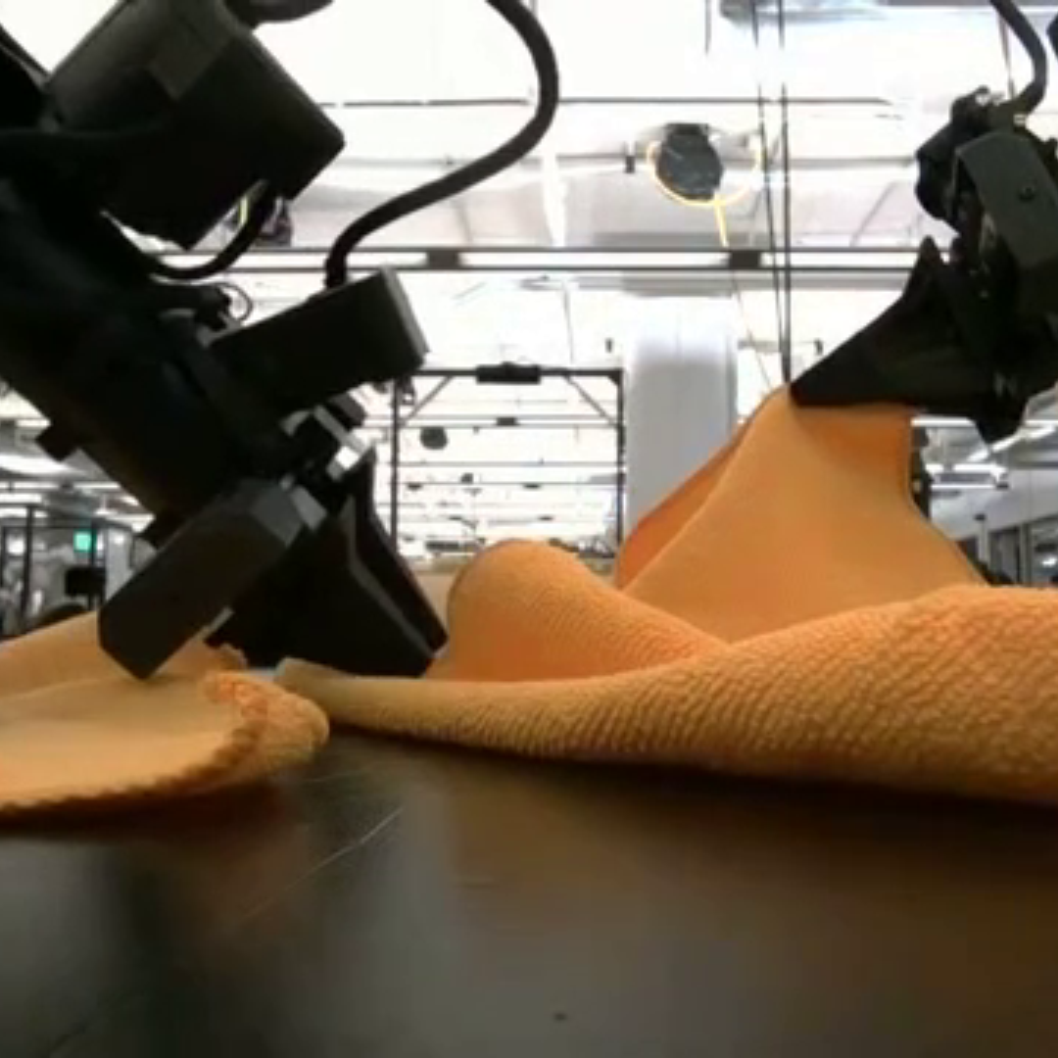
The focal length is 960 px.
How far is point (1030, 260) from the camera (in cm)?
29.7
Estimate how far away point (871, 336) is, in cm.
38.9
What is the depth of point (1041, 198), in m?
0.30
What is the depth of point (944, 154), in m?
0.32
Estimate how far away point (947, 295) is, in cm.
36.0
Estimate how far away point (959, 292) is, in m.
0.36
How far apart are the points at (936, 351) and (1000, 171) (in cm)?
8.2
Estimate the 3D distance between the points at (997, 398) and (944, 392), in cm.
8.7
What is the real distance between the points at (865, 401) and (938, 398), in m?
0.03
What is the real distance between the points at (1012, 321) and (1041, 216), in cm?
3.7
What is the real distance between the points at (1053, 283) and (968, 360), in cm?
5.8
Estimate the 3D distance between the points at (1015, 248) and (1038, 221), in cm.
1.1
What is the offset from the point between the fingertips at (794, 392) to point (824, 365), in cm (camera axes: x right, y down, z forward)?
1.0, -1.0, -1.0
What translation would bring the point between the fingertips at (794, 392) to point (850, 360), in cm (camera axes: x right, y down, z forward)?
1.9, -1.1, -1.7
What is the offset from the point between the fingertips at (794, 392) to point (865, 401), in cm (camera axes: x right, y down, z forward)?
2.8, 0.5, -0.9
